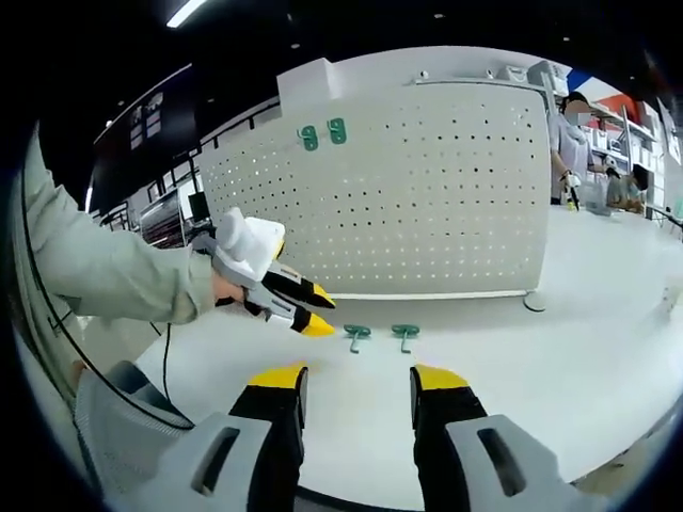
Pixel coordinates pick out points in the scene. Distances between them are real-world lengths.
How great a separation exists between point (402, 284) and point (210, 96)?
381.9cm

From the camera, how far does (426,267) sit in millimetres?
382

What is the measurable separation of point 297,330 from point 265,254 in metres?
0.105

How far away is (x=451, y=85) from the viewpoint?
9.22 inches

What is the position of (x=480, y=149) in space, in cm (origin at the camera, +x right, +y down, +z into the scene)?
(18.9, -16.8, 26.8)

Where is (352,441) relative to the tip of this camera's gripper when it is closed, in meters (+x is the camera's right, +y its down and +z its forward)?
(-0.013, 0.140, 0.062)

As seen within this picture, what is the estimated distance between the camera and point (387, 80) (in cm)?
206.9

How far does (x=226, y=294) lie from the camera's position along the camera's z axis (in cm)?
24.1

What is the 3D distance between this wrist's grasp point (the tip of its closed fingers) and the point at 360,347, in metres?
0.214

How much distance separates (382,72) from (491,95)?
2.765 m

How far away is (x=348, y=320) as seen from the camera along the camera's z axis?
1.291ft

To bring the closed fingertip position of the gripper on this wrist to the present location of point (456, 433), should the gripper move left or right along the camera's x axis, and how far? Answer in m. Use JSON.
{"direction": "right", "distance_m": 0.020}

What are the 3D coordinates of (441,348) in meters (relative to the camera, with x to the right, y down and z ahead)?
(0.126, 0.124, 0.293)

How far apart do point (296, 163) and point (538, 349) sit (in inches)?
19.38

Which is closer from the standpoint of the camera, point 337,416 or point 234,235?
point 234,235

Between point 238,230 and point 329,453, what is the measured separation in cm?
25.4

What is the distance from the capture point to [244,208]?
0.434m

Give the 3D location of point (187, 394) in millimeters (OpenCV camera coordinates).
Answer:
(-280, 221, 253)

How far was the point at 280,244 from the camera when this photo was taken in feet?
0.809

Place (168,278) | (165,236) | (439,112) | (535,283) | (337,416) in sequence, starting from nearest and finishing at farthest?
1. (168,278)
2. (337,416)
3. (439,112)
4. (535,283)
5. (165,236)

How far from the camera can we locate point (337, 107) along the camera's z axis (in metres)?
0.297

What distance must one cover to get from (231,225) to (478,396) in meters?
0.334

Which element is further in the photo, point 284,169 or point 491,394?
point 284,169

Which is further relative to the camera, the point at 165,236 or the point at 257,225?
the point at 165,236

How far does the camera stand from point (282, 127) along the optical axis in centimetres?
33.4

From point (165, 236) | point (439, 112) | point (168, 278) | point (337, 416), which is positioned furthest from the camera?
point (165, 236)

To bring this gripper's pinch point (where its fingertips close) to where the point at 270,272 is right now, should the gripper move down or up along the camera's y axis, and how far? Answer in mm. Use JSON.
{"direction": "up", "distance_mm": 42}
